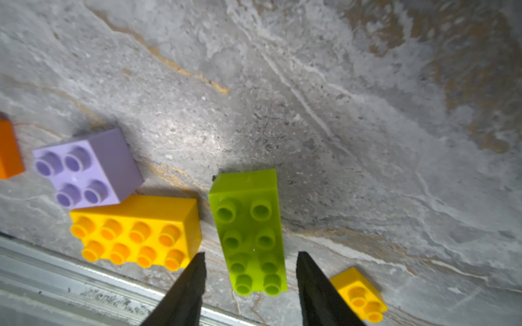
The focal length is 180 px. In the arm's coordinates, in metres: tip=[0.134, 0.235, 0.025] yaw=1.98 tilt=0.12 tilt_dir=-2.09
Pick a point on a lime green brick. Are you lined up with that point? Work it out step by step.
Lime green brick: pixel (243, 193)
Going straight down, the gripper lands at: (254, 263)
Offset right in the image: about -0.004 m
Offset up in the image: about 0.040 m
Image right, in the arm's axes = (cos(yaw), sin(yaw)) = (cos(1.98), sin(1.98)) = (-0.398, 0.917)
Image up, in the arm's axes = (-sin(yaw), cos(yaw)) = (-0.917, -0.398)
Move = offset right * image right + offset up * image up = -0.004 * (-0.398, 0.917) + 0.040 * (-0.917, -0.398) = (-0.035, -0.020) m
Target = tip + move = (0.134, 0.235) + (-0.035, -0.020) = (0.099, 0.215) m
Distance to move = sqrt((-0.035)^2 + (-0.020)^2) = 0.040 m
Lined up (within 0.02 m)? 0.040 >= 0.02, so no
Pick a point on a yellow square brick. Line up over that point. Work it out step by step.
Yellow square brick: pixel (145, 231)
Going straight down, the gripper lands at: (254, 263)
Offset right in the image: about -0.057 m
Offset up in the image: about 0.014 m
Image right, in the arm's axes = (cos(yaw), sin(yaw)) = (cos(1.98), sin(1.98)) = (-0.398, 0.917)
Image up, in the arm's axes = (-sin(yaw), cos(yaw)) = (-0.917, -0.398)
Move = offset right * image right + offset up * image up = -0.057 * (-0.398, 0.917) + 0.014 * (-0.917, -0.398) = (0.010, -0.058) m
Target = tip + move = (0.134, 0.235) + (0.010, -0.058) = (0.144, 0.177) m
Distance to move = sqrt(0.010^2 + (-0.058)^2) = 0.059 m
Lined up to begin with (within 0.02 m)? 0.059 >= 0.02, so no
